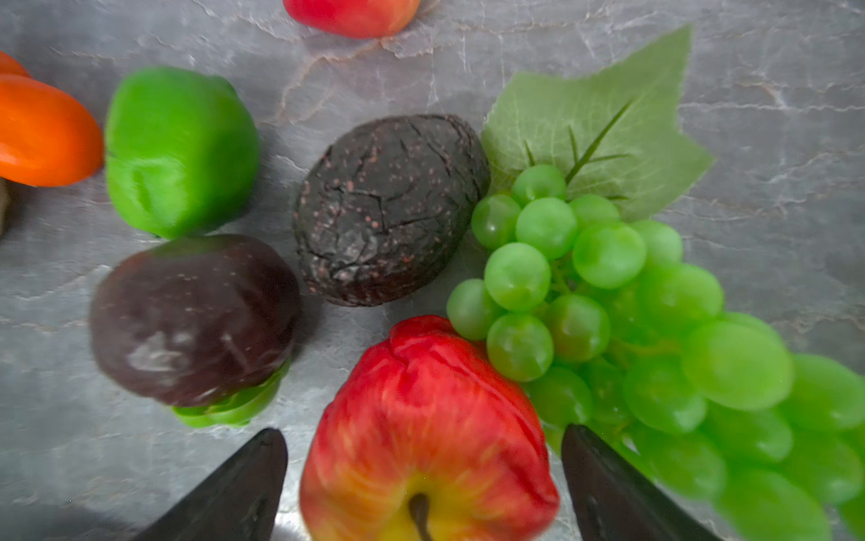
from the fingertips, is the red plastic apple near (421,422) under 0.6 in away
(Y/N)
N.
